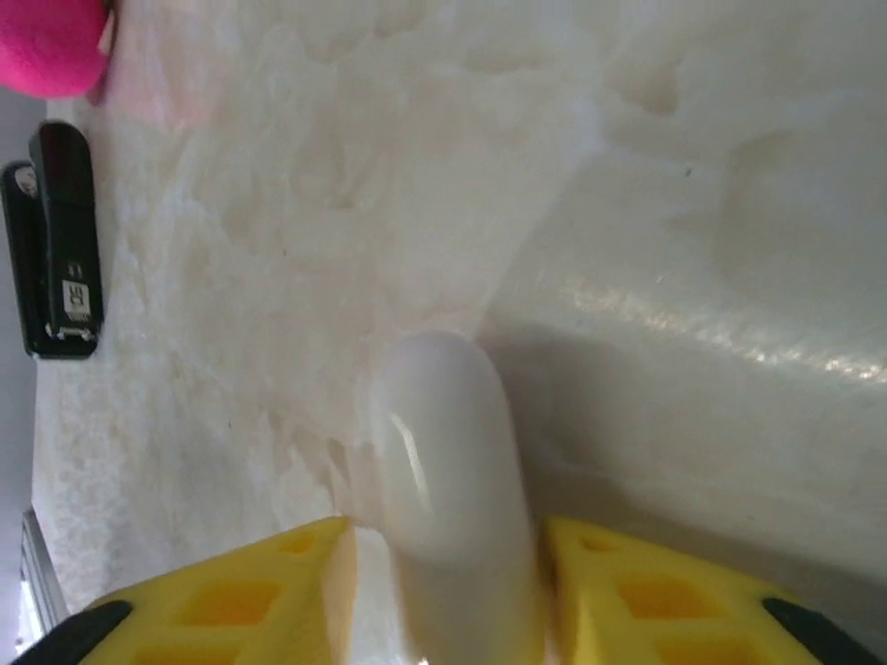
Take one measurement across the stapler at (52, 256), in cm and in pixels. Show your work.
Actual size ~ 15.2 cm
Edge pixels: (41, 124), (61, 358)
Size in pixels = sqrt((61 - 41)**2 + (358 - 124)**2) = 235 px
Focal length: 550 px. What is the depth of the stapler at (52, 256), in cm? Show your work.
Depth = focal length * actual size / size in pixels = 550 * 15.2 / 235 = 35.6 cm
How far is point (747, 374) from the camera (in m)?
0.078
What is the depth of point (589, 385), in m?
0.097
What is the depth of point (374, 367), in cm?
14.0
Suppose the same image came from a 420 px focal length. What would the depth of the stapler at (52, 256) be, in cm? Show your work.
Depth = focal length * actual size / size in pixels = 420 * 15.2 / 235 = 27.2 cm
